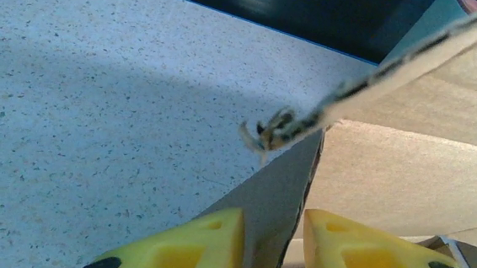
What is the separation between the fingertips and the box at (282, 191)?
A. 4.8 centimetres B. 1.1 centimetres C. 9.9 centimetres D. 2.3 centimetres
B

